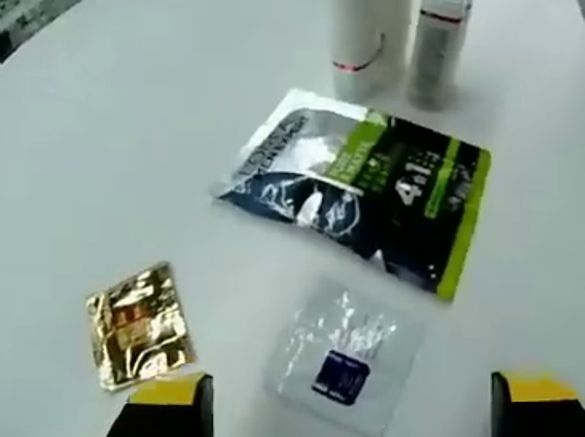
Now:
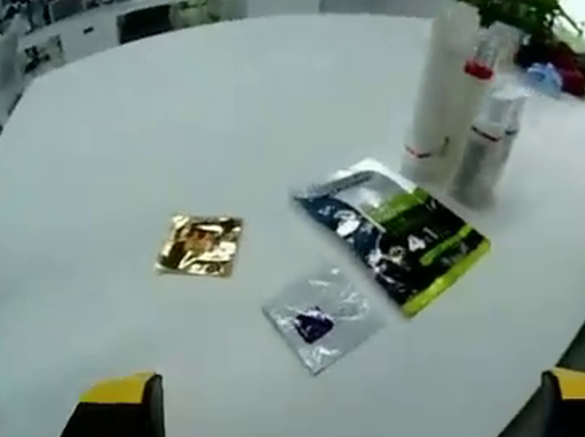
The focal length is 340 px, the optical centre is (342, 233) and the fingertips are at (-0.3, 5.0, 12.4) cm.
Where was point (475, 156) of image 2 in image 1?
[433, 47]
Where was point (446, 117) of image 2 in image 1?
[375, 8]
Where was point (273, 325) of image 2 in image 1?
[292, 406]
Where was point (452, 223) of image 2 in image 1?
[435, 143]
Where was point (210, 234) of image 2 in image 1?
[140, 307]
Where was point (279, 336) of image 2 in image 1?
[308, 415]
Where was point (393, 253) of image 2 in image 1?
[387, 220]
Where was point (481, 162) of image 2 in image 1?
[445, 53]
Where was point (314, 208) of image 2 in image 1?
[252, 200]
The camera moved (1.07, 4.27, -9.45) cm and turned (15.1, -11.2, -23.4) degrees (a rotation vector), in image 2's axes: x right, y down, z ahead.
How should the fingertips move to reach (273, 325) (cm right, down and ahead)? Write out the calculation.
Match in image 1: (292, 406)
Lens distortion: noticeable, but triangulation still works here
With the camera's turn undone = (292, 406) rotated by (-15.1, 11.2, 23.4) degrees = (261, 500)
Disparity in y = 500 - 325 = 175 px
Pixels from centre = 500 - 233 = 267 px
Depth = (focal length * move down - pixels from centre * move ahead) / disparity = (340 * 4.27 - 267 * (-9.45)) / 175 = (1451.8 - (-2523.15)) / 175 = 3974.95 / 175 = 22.7 cm
Right of the camera ≈ -4.8 cm
Down from the camera ≈ 6.4 cm
From the fingertips = (right, down, depth) - fingertips = (-4.8, 6.4, 22.7) - (-0.3, 5.0, 12.4) = (-4.5, 1.4, 10.3) cm
Between the fingers? no
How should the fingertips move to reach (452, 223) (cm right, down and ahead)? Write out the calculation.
Match in image 1: (435, 143)
Lens distortion: small
With the camera's turn undone = (435, 143) rotated by (-15.1, 11.2, 23.4) degrees = (520, 290)
Disparity in x = 520 - 452 = 68 px
Pixels from centre = 520 - 342 = 178 px
Depth = (focal length * move right - pixels from centre * move ahead) / disparity = (340 * 1.07 - 178 * (-9.45)) / 68 = (363.8 - (-1682.1)) / 68 = 2045.9 / 68 = 30.1 cm
Right of the camera ≈ 10.1 cm
Down from the camera ≈ -0.9 cm
From the fingertips = (right, down, depth) - fingertips = (10.1, -0.9, 30.1) - (-0.3, 5.0, 12.4) = (10.4, -5.9, 17.7) cm
Between the fingers? no
